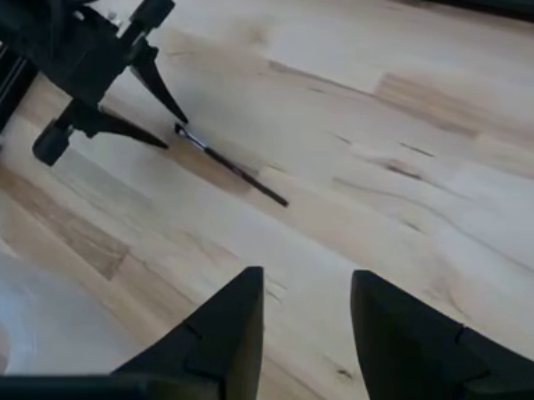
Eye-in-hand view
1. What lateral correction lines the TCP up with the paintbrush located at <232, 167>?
Just about 0.04 m left.
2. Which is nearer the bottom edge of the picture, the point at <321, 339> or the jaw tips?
The point at <321, 339> is nearer the bottom of the picture than the jaw tips.
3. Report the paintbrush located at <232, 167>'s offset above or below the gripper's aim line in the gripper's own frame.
Move 0.06 m down.
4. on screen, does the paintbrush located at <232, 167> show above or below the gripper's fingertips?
In the photo, the paintbrush located at <232, 167> is above the gripper's fingertips.
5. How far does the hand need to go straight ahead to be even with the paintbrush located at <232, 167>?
Roughly 0.31 m ahead of the tips.
